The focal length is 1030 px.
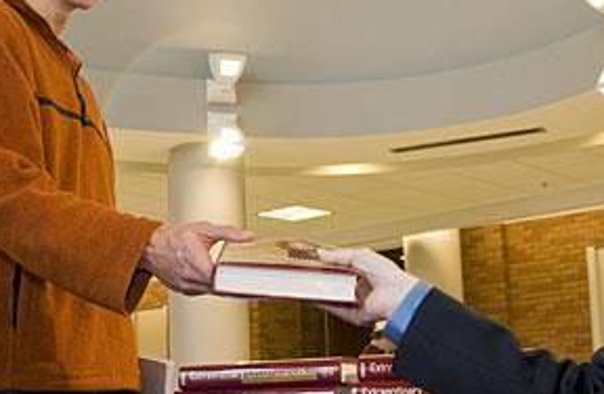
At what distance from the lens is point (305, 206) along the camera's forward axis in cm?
1014

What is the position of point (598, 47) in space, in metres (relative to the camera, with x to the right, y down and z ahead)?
(1.76, -0.89, 6.12)

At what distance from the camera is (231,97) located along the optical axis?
6.72 metres

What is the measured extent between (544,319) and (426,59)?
6.70 meters

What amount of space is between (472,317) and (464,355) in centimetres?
4

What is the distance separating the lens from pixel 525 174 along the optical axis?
358 inches

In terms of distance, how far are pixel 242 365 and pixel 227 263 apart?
97.3 inches

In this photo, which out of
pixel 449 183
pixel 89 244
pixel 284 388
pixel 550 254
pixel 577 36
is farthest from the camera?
pixel 550 254

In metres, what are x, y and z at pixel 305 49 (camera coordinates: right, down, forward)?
(0.02, -0.93, 6.47)

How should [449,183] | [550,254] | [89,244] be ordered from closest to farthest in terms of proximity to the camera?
[89,244]
[449,183]
[550,254]

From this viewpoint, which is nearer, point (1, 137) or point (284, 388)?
point (1, 137)

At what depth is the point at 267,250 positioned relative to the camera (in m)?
1.24

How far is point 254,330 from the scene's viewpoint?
14754 millimetres

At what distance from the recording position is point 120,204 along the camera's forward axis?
903 centimetres

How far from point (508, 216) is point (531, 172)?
4.71 feet

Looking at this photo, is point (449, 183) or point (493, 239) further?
point (493, 239)

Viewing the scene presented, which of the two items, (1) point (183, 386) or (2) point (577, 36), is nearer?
(1) point (183, 386)

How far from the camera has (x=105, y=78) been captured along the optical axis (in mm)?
6486

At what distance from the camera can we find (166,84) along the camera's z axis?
264 inches

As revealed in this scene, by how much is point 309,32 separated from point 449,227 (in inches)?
206

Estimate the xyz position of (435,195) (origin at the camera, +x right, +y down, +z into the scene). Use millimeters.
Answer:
(1288, -10, 9956)

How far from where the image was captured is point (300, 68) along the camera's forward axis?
683 cm

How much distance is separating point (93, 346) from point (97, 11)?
15.0 feet
